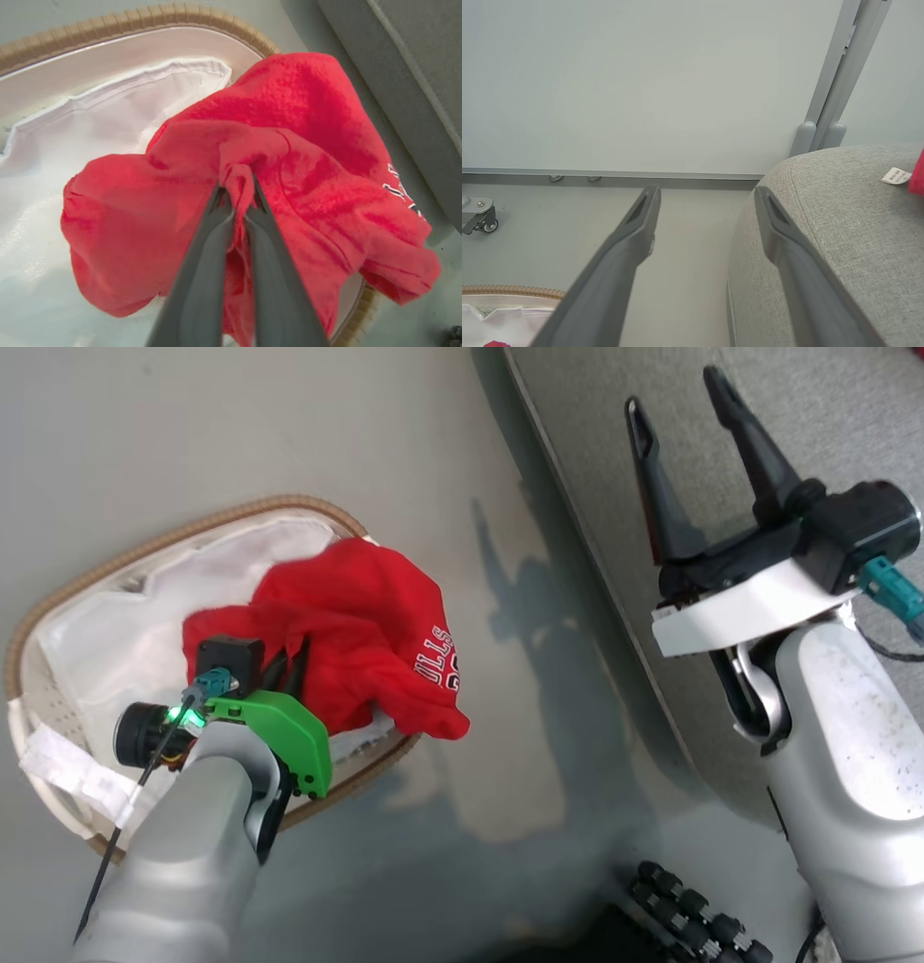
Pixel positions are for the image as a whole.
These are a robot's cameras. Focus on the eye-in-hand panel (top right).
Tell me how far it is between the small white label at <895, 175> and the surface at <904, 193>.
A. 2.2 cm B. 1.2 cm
A
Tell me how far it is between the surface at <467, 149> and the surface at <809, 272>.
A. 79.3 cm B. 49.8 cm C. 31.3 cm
A
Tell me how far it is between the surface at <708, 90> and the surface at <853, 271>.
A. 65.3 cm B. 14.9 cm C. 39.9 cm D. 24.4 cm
C
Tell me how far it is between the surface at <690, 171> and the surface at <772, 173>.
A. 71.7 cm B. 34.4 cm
B
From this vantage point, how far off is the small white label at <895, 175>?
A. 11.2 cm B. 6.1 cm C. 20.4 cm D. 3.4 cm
C
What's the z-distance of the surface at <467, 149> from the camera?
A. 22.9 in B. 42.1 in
A
